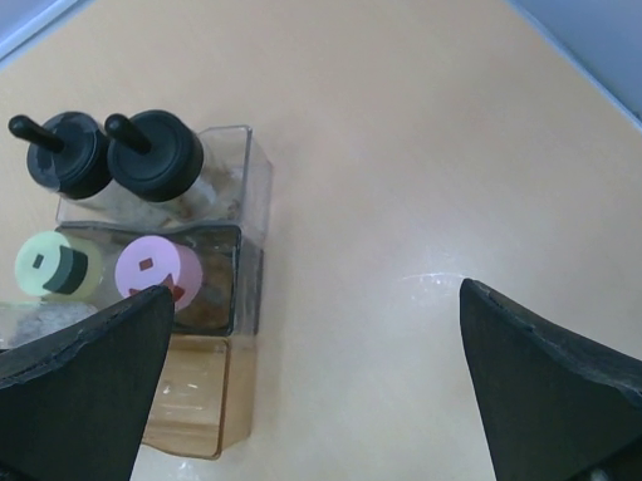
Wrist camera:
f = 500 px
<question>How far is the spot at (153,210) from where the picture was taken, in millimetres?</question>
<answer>399 millimetres, roughly.</answer>
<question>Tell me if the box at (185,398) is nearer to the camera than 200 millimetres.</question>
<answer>No.</answer>
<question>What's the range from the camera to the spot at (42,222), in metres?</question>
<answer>Depth: 0.480 metres.</answer>
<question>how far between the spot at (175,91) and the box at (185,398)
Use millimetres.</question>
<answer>It comes to 287 millimetres.</answer>
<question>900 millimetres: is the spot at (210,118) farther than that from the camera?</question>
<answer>No.</answer>
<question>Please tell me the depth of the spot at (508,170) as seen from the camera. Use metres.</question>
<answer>Depth: 0.396 metres.</answer>
